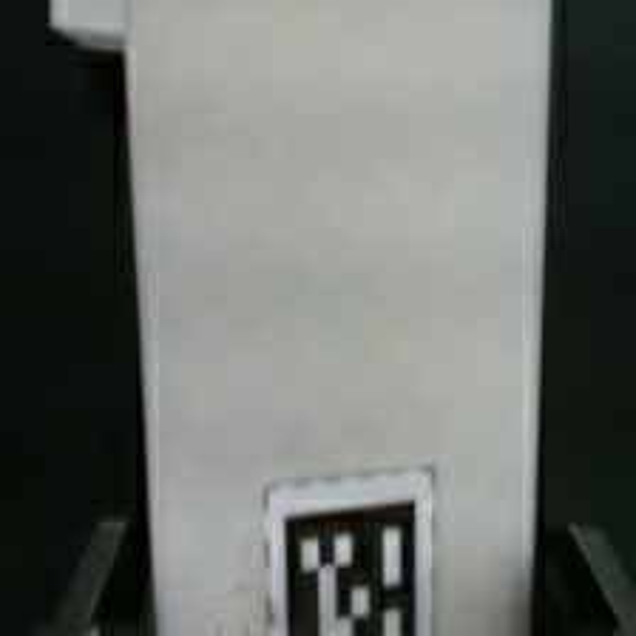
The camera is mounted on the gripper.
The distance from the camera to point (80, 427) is twenty-three centimetres.
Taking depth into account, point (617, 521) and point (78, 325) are twenty-nine centimetres apart.
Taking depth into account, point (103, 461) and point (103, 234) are seven centimetres apart.
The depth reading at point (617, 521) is twenty-four centimetres.
